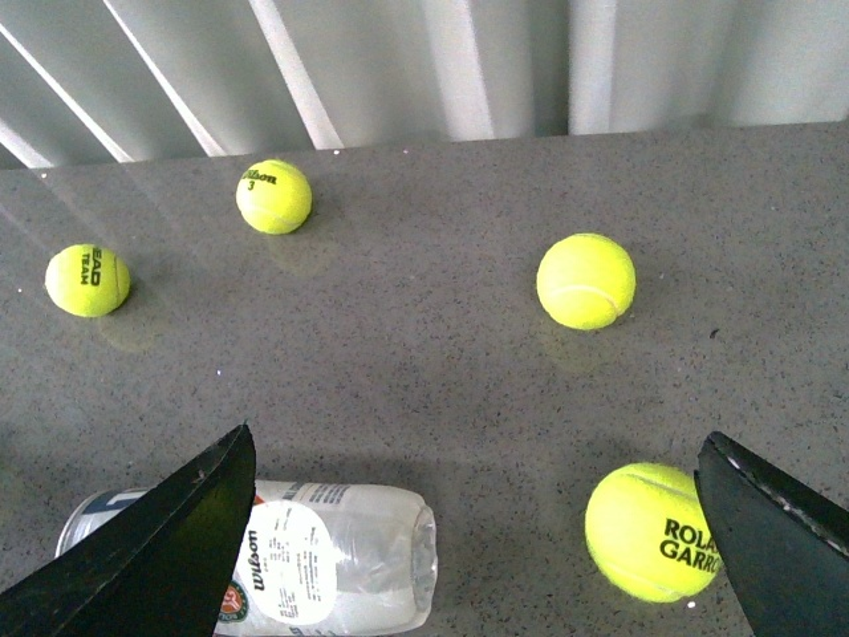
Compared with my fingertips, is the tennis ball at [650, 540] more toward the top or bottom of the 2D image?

bottom

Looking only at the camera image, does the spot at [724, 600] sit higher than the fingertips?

no

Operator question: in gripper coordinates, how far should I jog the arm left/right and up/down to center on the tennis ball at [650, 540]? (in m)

right 0.099 m, down 0.144 m

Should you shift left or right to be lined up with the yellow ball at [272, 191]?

left

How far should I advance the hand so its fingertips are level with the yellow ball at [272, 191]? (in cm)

about 39.3 cm

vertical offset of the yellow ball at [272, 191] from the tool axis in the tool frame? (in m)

down 0.064 m

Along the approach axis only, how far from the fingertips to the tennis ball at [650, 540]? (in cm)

about 8.9 cm

